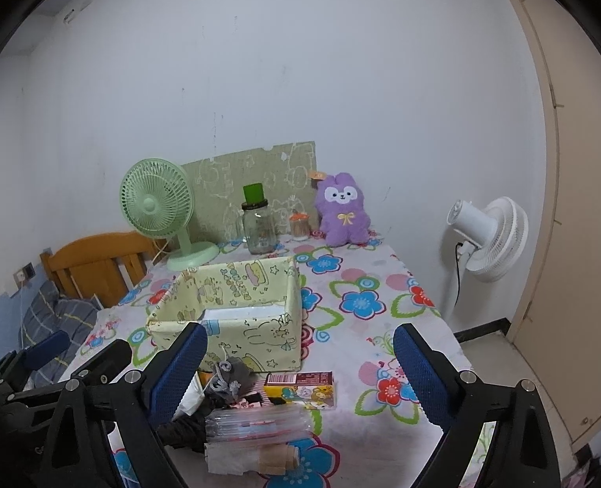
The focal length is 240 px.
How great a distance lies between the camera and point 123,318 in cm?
43.0

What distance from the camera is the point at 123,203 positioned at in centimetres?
51.3

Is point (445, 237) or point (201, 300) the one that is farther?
point (445, 237)

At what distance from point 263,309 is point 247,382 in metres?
0.145

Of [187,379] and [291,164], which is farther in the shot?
[291,164]

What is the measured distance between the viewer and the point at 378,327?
0.343 metres

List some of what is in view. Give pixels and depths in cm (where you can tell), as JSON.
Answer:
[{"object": "purple plush rabbit", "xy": [342, 210], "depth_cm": 63.2}, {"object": "white floor fan", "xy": [487, 240], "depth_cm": 58.1}, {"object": "yellow cartoon-print fabric box", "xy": [239, 315]}, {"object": "small printed carton", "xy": [299, 390], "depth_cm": 21.5}, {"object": "dark crumpled cloth", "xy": [183, 425], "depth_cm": 17.9}, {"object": "green lid", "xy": [254, 194], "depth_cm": 60.9}]

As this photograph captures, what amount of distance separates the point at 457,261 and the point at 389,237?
0.814 ft

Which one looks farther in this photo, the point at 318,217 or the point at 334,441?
the point at 318,217

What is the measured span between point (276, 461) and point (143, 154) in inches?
35.01

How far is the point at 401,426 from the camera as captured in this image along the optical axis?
189 millimetres

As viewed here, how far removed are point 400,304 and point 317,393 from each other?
23.9 centimetres

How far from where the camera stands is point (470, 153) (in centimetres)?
67.3

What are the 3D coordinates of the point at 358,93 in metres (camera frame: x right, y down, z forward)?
(0.175, -0.460, 0.620)

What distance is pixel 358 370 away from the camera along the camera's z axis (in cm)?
27.5

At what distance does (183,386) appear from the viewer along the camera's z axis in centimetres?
7.7

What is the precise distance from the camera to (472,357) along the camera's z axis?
36.62 inches

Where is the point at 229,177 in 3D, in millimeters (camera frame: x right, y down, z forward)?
(-223, -211, 719)
